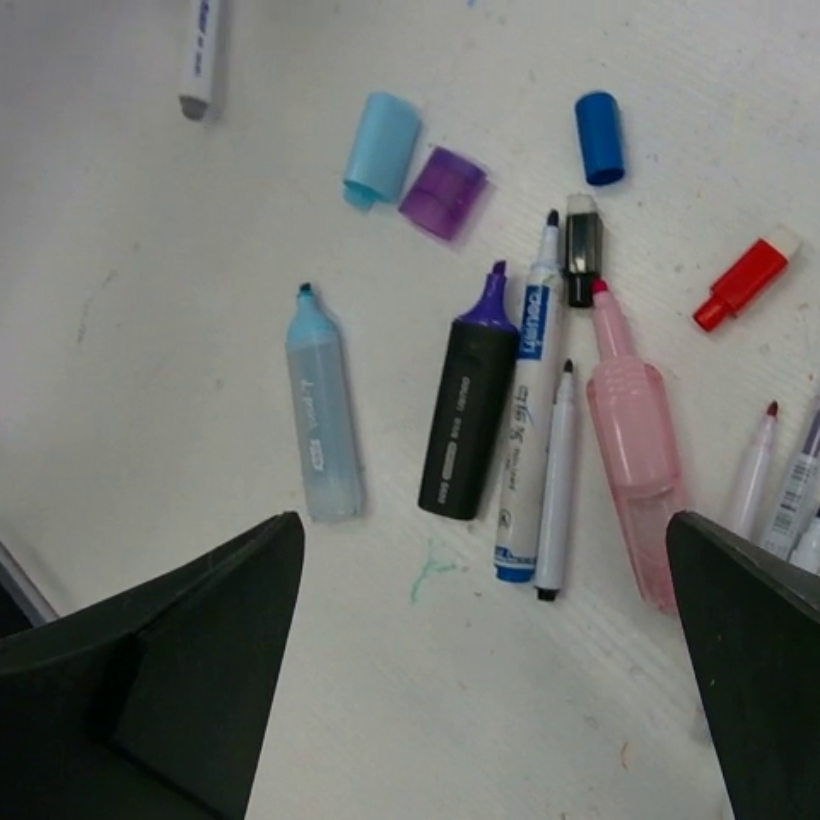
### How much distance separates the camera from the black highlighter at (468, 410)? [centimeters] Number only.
25.0

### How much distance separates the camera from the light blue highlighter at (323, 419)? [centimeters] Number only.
27.4

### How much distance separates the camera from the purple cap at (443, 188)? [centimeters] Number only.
26.3

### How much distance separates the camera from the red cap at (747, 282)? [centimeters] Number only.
22.3

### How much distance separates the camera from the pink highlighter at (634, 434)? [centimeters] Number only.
22.8

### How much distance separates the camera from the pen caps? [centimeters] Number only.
24.4

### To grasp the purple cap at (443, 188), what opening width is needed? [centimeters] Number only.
2.5

